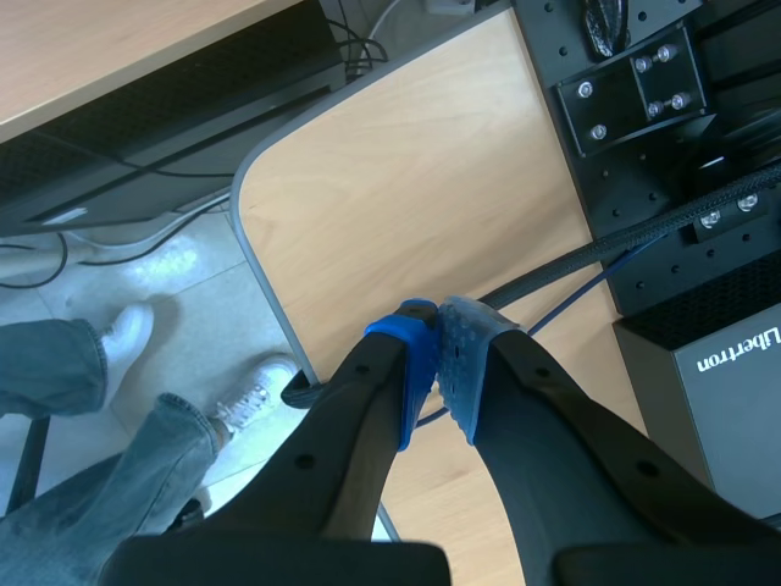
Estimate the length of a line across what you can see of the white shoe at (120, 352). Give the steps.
True size ≈ 7.5 cm
Opposite edges: (100, 339), (134, 361)
Apparent size = √((134 - 100)² + (361 - 339)²) = 40 px
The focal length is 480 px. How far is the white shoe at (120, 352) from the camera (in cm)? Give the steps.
Distance = focal length · true size / apparent size = 480 · 7.5 / 40 = 90.0 cm
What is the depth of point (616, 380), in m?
0.390
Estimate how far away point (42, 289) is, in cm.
102.0
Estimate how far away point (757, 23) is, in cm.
24.1
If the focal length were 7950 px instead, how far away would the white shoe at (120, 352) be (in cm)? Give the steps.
Distance = focal length · true size / apparent size = 7950 · 7.5 / 40 = 1490.6 cm
